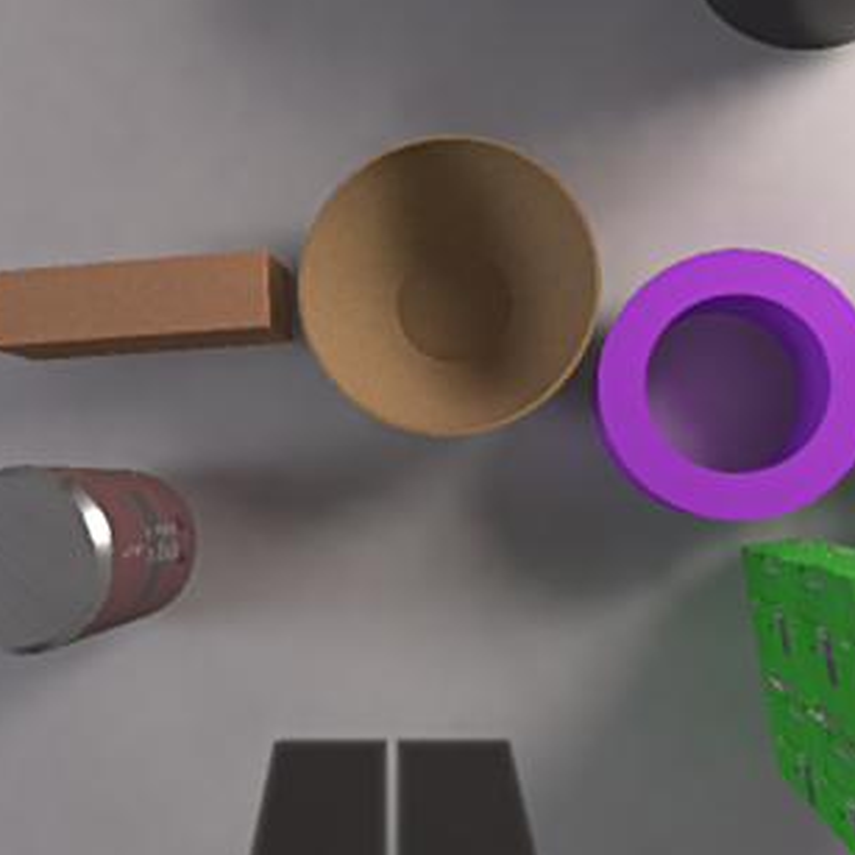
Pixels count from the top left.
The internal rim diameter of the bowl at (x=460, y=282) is 12.7 cm.
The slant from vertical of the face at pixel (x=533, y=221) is 39 deg.
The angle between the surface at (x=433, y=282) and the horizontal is 0 deg.
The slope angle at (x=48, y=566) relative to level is 0 deg.
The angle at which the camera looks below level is 84 deg.
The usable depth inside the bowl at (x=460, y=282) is 5.0 cm.
